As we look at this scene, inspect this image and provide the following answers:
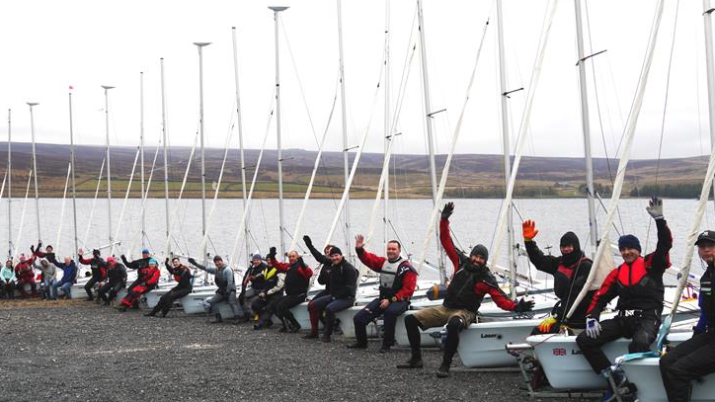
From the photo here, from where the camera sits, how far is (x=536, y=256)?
36.2 ft

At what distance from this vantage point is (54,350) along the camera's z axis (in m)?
15.9

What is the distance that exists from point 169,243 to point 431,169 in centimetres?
1375

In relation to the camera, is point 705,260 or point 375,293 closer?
point 705,260

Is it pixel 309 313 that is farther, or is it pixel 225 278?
pixel 225 278

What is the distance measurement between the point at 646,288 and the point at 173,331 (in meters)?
11.6

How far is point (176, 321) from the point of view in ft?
66.6

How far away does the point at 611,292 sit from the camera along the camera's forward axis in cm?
971

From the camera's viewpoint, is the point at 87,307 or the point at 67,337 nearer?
the point at 67,337

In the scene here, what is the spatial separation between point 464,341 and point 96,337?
9084 mm

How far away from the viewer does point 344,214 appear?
24.0m

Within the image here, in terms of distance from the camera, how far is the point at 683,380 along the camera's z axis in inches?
315

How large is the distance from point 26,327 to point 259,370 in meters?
9.25

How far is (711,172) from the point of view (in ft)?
30.1

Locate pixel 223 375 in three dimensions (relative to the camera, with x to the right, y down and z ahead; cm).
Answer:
(-199, 260, 1248)

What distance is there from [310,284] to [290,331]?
2313mm

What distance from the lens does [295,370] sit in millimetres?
12733

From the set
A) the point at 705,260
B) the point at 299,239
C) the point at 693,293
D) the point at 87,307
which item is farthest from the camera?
the point at 299,239

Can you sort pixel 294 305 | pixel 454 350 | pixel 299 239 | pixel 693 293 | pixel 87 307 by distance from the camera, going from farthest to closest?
pixel 299 239 → pixel 87 307 → pixel 294 305 → pixel 693 293 → pixel 454 350

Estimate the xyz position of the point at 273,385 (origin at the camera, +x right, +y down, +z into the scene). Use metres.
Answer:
(-1.17, 2.56, 11.64)

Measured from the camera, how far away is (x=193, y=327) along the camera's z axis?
19.0m

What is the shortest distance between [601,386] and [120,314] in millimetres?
15359

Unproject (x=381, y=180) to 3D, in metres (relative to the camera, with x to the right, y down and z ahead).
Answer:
(0.59, -0.51, 20.57)
